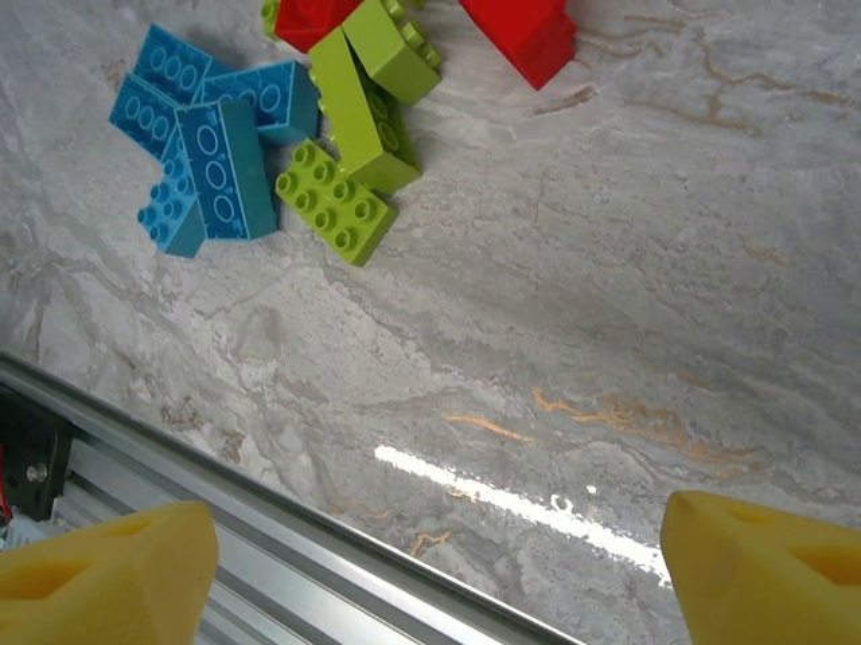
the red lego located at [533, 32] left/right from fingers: Right: 3 cm
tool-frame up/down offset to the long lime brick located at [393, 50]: Up: 8 cm
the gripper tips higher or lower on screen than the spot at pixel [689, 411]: Lower
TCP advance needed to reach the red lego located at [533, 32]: 14 cm
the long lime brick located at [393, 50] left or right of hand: Left
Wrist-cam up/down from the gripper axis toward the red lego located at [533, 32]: Up
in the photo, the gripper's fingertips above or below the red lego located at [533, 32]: Below
